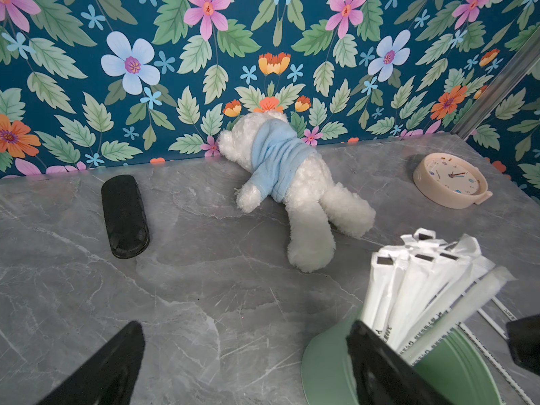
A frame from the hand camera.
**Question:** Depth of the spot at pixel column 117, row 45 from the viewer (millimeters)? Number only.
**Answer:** 333

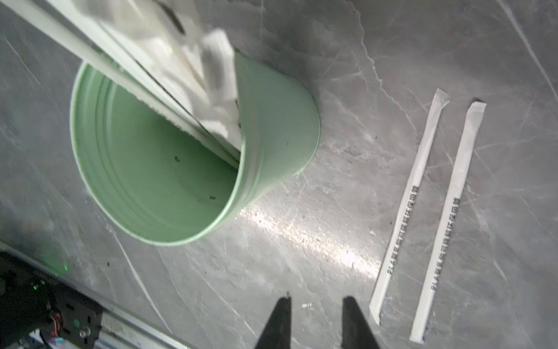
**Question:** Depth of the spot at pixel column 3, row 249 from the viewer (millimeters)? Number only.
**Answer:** 461

